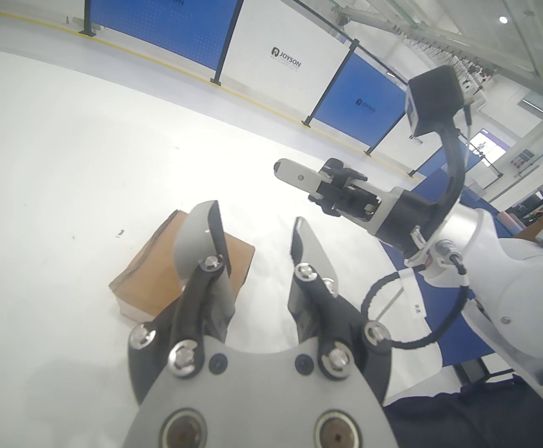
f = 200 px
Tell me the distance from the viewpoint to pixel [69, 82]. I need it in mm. 352 mm
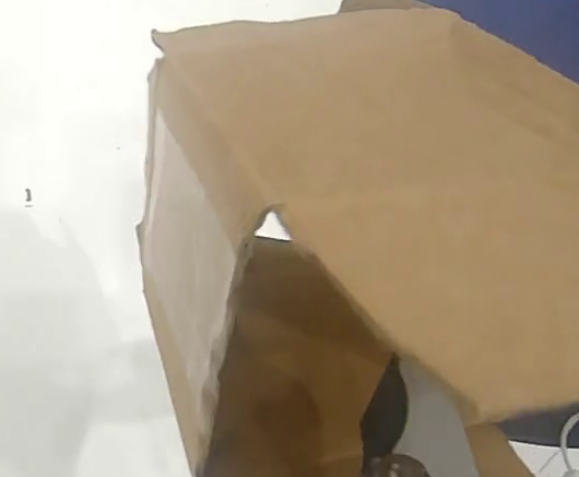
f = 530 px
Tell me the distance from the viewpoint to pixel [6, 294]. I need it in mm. 260 mm
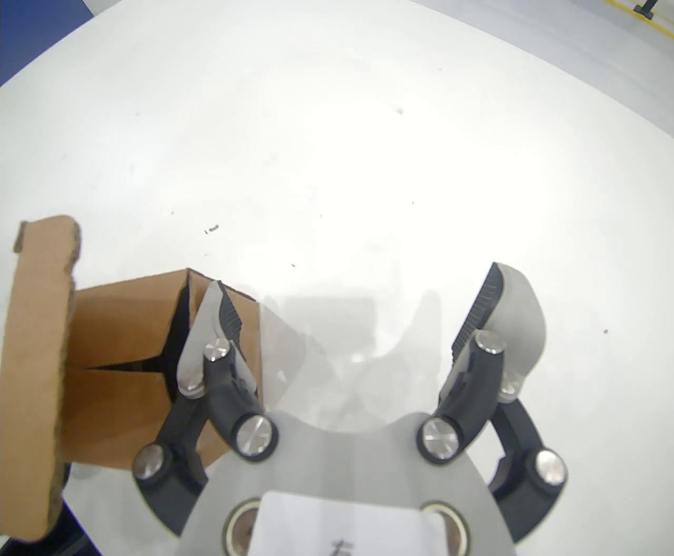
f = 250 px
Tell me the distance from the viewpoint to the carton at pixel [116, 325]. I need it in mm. 105 mm
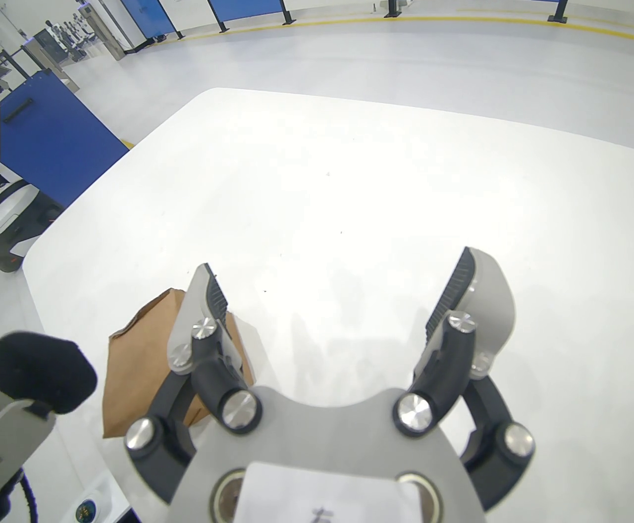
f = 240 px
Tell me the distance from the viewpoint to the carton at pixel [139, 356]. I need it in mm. 172 mm
